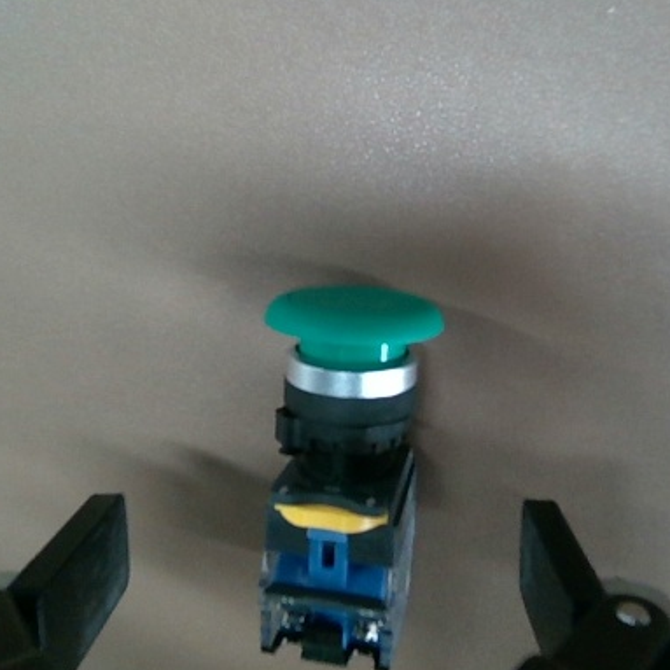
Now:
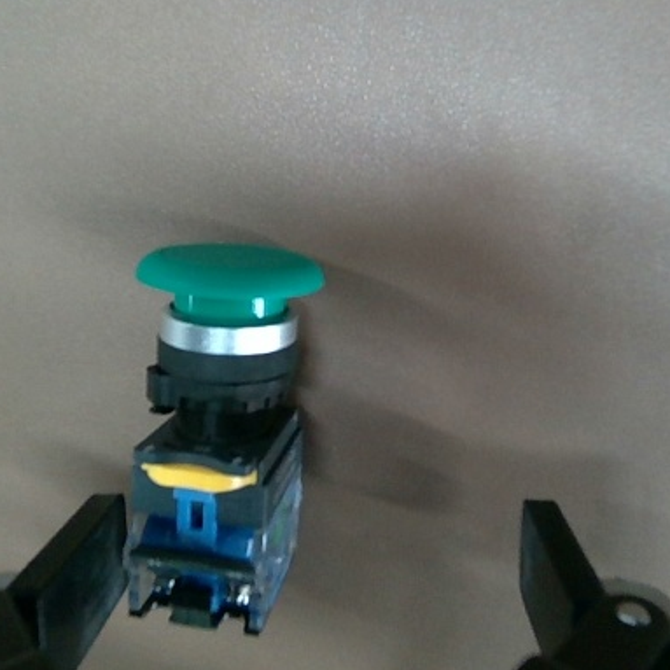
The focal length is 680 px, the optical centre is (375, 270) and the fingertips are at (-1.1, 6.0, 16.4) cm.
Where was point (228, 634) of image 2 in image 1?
[356, 669]
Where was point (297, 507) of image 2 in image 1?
[412, 541]
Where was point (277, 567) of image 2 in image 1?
[400, 603]
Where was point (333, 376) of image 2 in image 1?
[442, 412]
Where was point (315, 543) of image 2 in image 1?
[426, 574]
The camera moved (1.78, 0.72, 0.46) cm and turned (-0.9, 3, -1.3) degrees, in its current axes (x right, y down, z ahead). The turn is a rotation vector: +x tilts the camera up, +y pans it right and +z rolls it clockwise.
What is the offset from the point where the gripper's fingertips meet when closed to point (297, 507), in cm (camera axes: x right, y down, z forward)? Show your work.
In image 1: (412, 541)
Lens distortion: small
Without the rotation = (412, 541) rotated by (0.9, -3, 1.3) degrees = (370, 529)
Parallax in x = 370 - 297 = 73 px
Pixels from centre = 370 - 375 = -5 px
Depth = (focal length · move right - pixels from centre · move ahead) / parallax = (680 · 1.78 - (-5) · 0.46) / 73 = (1210.4 - (-2.3)) / 73 = 1212.7 / 73 = 16.6 cm
Right of the camera = (x - centre x) · depth / focal length = (297 - 375) · 16.6 / 680 = -1.9 cm
Down from the camera = (y - centre y) · depth / focal length = (507 - 270) · 16.6 / 680 = 5.8 cm
Offset = (right, down, depth) - fingertips = (-1.9, 5.8, 16.6) - (-1.1, 6.0, 16.4) = (-0.8, -0.2, 0.2) cm
Between the fingers? yes
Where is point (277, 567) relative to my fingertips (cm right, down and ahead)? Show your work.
In image 1: (400, 603)
Lens distortion: small
Without the rotation = (400, 603) rotated by (0.9, -3, 1.3) degrees = (357, 590)
Parallax in x = 357 - 277 = 80 px
Pixels from centre = 357 - 375 = -18 px
Depth = (focal length · move right - pixels from centre · move ahead) / parallax = (680 · 1.78 - (-18) · 0.46) / 80 = (1210.4 - (-8.28)) / 80 = 1218.68 / 80 = 15.2 cm
Right of the camera = (x - centre x) · depth / focal length = (277 - 375) · 15.2 / 680 = -2.2 cm
Down from the camera = (y - centre y) · depth / focal length = (567 - 270) · 15.2 / 680 = 6.6 cm
Offset = (right, down, depth) - fingertips = (-2.2, 6.6, 15.2) - (-1.1, 6.0, 16.4) = (-1.1, 0.6, -1.2) cm
Between the fingers? yes
